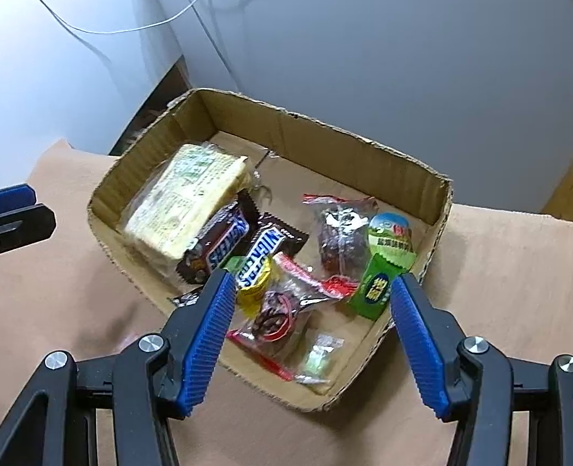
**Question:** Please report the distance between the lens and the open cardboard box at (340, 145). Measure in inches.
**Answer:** 9.6 in or so.

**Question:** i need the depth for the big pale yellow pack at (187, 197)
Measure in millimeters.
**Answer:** It's roughly 268 mm from the lens.

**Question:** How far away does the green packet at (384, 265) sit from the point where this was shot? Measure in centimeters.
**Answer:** 21.4 cm, roughly.

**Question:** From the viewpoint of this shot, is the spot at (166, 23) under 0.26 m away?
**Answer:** nope

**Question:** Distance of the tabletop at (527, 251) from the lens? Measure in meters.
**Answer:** 0.221 m.

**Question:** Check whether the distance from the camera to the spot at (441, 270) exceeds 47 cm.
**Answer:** nope

